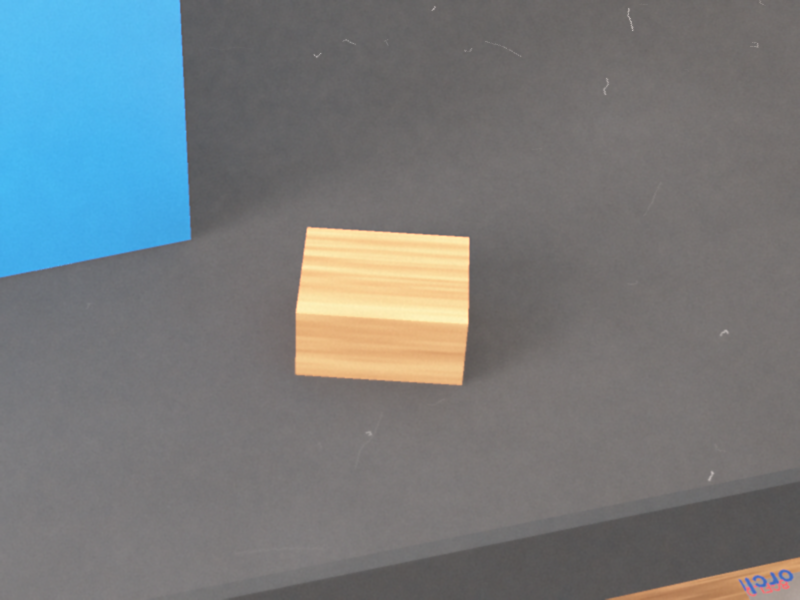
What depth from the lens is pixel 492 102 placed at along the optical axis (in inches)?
16.60

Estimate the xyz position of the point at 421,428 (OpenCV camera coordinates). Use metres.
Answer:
(0.004, 0.026, 0.331)

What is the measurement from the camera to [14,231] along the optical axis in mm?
353

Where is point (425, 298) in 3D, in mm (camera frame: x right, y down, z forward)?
(5, 0, 335)

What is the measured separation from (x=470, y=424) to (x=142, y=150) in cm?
9.3

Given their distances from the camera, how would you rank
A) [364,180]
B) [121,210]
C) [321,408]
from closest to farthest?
[321,408], [121,210], [364,180]

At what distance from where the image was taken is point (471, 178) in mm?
396

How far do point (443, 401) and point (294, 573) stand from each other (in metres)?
0.055

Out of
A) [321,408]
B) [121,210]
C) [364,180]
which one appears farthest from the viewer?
[364,180]

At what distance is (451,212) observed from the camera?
1.266 ft

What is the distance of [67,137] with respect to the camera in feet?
1.124

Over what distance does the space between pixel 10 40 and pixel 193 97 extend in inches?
3.82

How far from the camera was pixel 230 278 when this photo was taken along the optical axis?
364mm

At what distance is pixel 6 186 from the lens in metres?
0.345

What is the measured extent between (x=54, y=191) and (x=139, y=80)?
0.032 meters

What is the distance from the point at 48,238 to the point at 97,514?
7.5cm

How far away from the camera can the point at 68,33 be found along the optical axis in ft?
1.072

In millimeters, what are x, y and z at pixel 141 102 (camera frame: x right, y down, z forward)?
(-55, -42, 344)

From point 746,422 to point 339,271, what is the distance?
0.091 meters

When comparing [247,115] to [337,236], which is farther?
[247,115]

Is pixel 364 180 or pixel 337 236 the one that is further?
pixel 364 180

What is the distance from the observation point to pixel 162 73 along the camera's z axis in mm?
341
